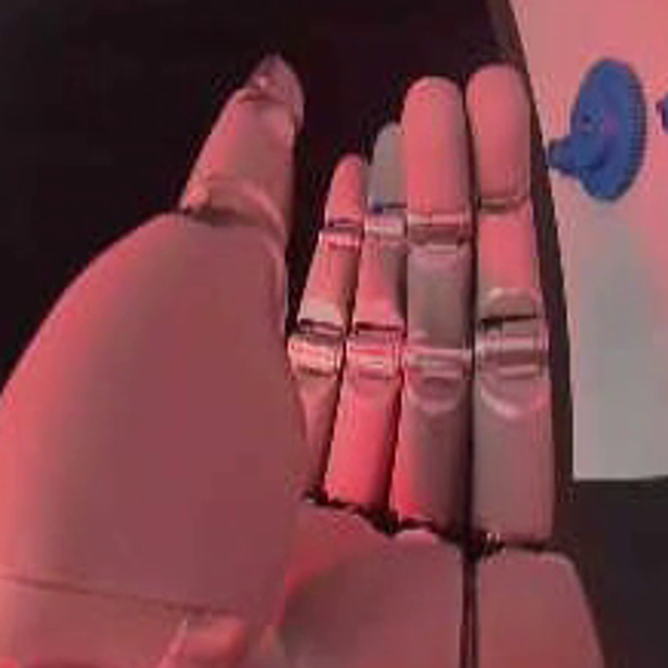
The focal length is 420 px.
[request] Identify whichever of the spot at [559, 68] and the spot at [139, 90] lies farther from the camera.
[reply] Probably the spot at [139, 90].
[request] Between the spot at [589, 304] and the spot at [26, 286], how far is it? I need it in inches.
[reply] ~32.6 inches
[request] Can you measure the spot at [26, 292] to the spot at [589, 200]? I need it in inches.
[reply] Somewhere around 32.5 inches.
